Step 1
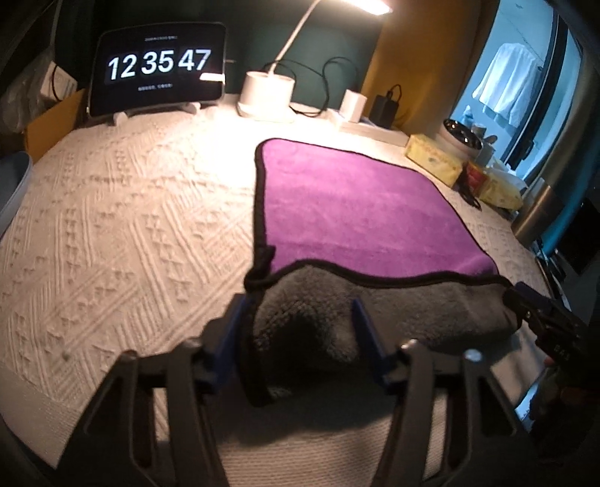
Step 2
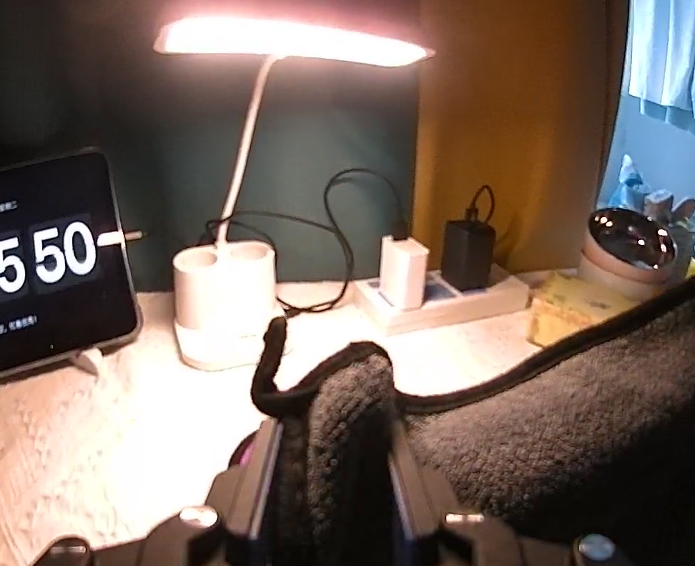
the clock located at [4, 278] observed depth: 0.29 m
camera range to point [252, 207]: 0.40 m
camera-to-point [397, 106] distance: 0.40 m
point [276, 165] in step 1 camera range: 0.24 m
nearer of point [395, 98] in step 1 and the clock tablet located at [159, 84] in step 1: the clock tablet located at [159, 84] in step 1
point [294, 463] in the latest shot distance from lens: 0.10 m
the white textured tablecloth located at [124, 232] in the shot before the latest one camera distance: 0.14 m
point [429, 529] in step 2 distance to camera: 0.07 m
